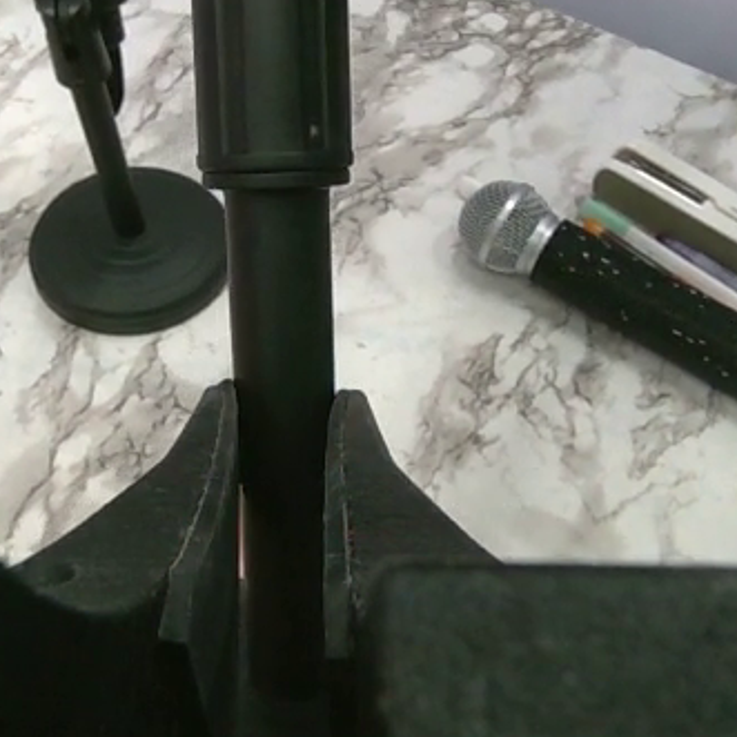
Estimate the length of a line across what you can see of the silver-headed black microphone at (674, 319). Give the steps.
Physical size ≈ 3.8 cm
Edges: (656, 353), (692, 289)
Size in pixels = √((692 - 656)² + (353 - 289)²) = 73 px
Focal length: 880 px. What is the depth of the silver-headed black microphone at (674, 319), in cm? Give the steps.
Depth = focal length · physical size / size in pixels = 880 · 3.8 / 73 = 45.8 cm
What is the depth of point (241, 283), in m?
0.132
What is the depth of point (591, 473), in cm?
42.4
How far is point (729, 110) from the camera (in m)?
0.597
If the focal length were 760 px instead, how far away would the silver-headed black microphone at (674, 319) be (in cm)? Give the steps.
Depth = focal length · physical size / size in pixels = 760 · 3.8 / 73 = 39.6 cm
